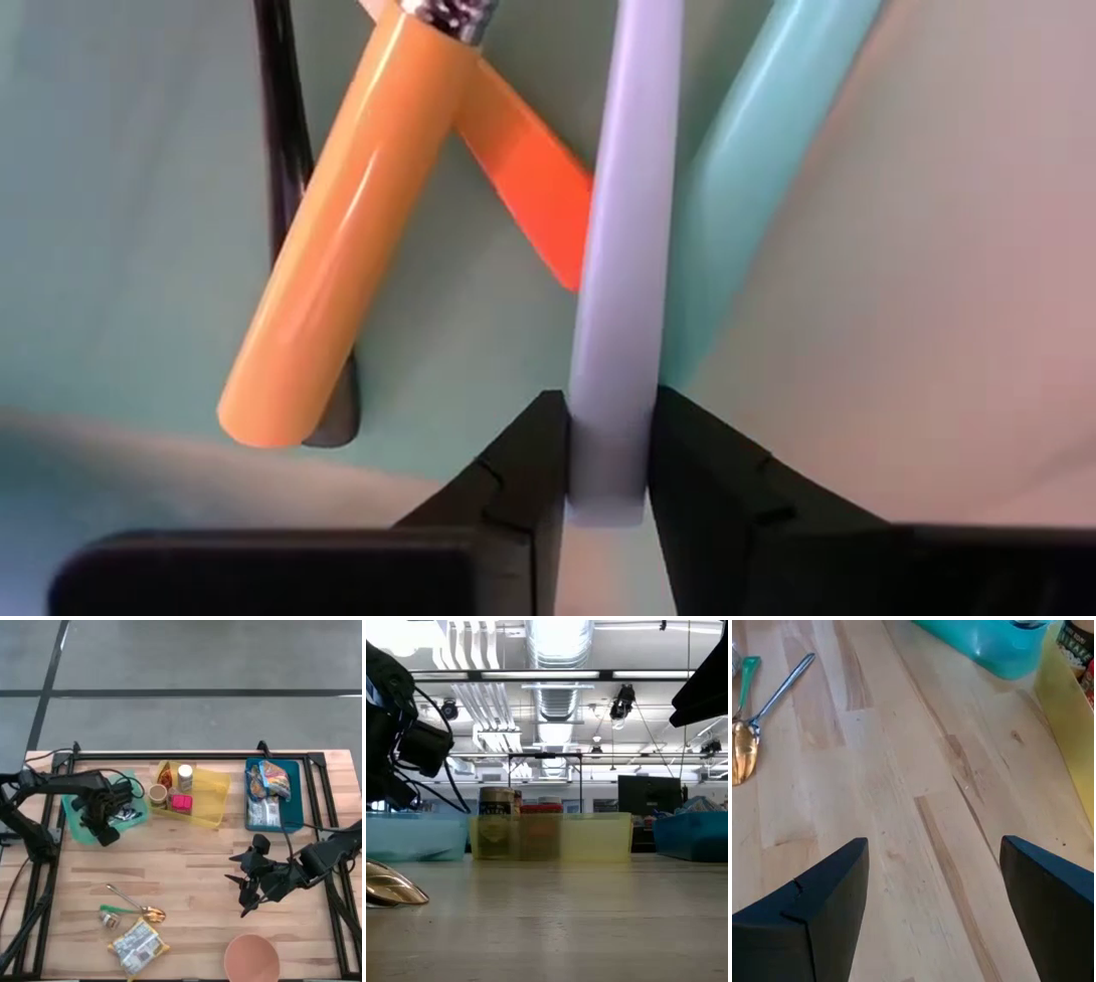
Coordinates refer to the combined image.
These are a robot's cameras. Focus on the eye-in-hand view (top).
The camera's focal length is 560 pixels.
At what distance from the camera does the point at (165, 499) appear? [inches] 5.9
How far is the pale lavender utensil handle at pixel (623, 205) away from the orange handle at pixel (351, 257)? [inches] 1.7
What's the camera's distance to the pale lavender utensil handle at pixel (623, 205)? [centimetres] 8.5
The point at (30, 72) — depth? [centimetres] 8.4
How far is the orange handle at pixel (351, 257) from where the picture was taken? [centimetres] 8.6
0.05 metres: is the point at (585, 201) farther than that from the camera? yep
